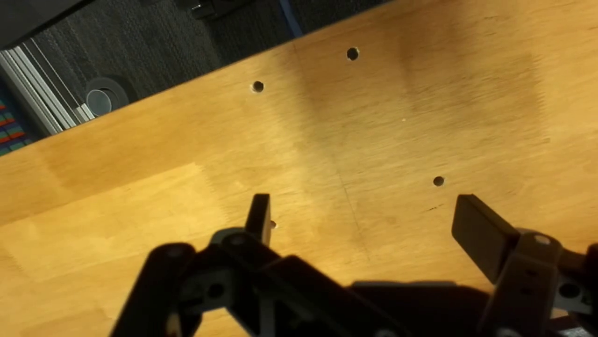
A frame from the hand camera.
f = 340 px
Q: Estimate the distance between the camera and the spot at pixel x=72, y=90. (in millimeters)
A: 1099 mm
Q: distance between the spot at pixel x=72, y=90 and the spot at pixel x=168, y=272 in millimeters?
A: 1251 mm
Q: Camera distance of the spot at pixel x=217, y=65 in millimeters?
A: 1027 mm
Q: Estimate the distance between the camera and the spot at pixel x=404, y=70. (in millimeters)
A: 268 mm
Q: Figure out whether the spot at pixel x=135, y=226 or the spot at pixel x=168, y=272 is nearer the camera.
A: The spot at pixel x=168, y=272
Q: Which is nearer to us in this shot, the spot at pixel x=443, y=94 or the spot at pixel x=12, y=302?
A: The spot at pixel x=443, y=94
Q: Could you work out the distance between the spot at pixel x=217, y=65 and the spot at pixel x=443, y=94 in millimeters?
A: 876 mm
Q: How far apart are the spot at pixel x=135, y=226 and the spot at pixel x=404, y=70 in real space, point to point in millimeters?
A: 301 mm
